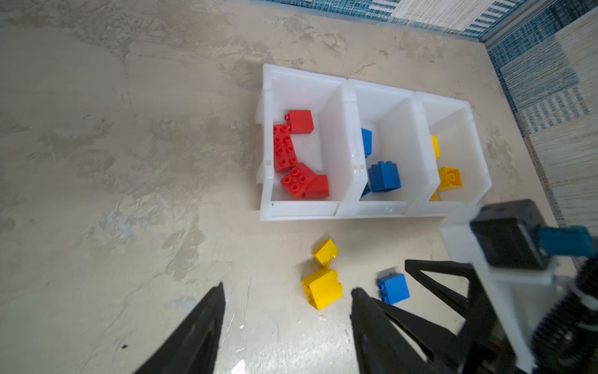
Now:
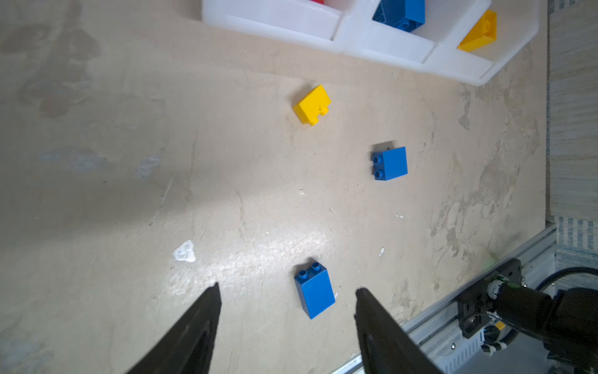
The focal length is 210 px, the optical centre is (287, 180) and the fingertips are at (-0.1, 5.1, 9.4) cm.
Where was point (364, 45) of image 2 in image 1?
[357, 213]
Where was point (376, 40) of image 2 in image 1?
[364, 209]
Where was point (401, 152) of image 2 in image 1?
[400, 279]
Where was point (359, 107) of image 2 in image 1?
[362, 246]
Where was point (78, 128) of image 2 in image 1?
[189, 285]
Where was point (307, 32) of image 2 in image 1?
[318, 214]
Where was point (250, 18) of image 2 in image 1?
[285, 216]
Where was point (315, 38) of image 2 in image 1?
[323, 216]
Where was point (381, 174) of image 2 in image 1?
[386, 299]
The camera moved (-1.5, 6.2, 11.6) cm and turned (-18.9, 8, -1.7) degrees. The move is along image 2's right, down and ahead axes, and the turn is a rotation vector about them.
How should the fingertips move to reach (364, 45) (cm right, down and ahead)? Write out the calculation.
Match in image 1: (357, 213)
Lens distortion: small, but non-square pixels can throw off triangulation
Depth ≈ 19.2 cm
Right of the camera ≈ 7.1 cm
Down from the camera ≈ -11.6 cm
From the fingertips = (right, down, depth) - fingertips = (7.1, -11.6, 19.2) - (-0.1, 5.1, 9.4) = (7.2, -16.7, 9.8) cm
Would closing now pinch that exact spot? no
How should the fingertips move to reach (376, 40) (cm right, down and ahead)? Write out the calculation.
Match in image 1: (364, 209)
Lens distortion: small, but non-square pixels can throw off triangulation
Depth ≈ 19.3 cm
Right of the camera ≈ 8.2 cm
Down from the camera ≈ -12.1 cm
From the fingertips = (right, down, depth) - fingertips = (8.2, -12.1, 19.3) - (-0.1, 5.1, 9.4) = (8.3, -17.2, 9.9) cm
Would closing now pinch that exact spot? no
